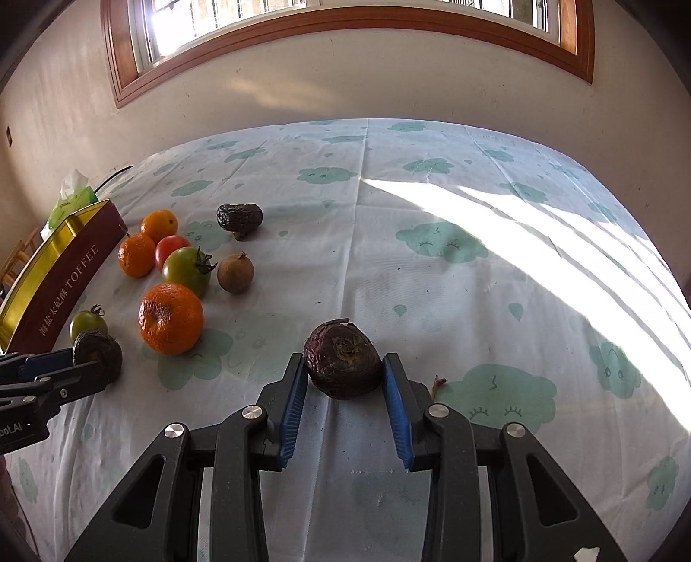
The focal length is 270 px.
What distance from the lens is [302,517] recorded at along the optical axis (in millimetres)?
83

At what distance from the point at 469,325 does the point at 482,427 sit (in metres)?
0.077

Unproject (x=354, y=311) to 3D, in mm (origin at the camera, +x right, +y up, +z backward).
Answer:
(7, -10, -152)

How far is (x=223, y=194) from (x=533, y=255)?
0.312m

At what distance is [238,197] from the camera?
0.833 ft

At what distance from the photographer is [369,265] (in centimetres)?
17.5

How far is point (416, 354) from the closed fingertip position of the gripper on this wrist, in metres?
0.038

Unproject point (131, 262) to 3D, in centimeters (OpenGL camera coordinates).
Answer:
(-17.8, 2.6, -17.1)

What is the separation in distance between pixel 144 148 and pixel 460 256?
43.72 inches

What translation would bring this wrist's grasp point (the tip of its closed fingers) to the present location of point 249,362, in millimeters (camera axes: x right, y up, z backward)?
(-52, -1, -5)

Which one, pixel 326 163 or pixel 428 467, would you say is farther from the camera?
pixel 326 163

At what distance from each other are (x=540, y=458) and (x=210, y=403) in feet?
0.476

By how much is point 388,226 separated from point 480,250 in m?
0.074

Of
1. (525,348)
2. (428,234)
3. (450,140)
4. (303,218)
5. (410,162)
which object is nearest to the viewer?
(525,348)

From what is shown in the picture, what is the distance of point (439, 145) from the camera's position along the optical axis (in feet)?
1.064

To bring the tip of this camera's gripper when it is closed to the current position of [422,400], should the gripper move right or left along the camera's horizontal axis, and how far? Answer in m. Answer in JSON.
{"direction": "right", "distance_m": 0.027}

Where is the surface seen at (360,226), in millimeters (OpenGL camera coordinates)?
(13, 53, -203)

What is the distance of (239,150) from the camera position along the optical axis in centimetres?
37.0

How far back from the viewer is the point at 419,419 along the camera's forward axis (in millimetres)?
75

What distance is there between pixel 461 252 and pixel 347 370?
4.98 inches

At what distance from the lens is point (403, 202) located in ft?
0.731

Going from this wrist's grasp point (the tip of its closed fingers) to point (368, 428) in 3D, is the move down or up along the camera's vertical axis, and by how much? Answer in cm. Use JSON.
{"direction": "down", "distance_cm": 2.5}

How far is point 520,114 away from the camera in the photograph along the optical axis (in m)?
0.460

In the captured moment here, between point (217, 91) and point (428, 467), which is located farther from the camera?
point (217, 91)

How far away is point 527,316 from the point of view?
0.139m

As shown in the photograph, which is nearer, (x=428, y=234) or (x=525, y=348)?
(x=525, y=348)

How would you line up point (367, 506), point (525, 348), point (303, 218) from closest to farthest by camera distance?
point (367, 506) < point (525, 348) < point (303, 218)
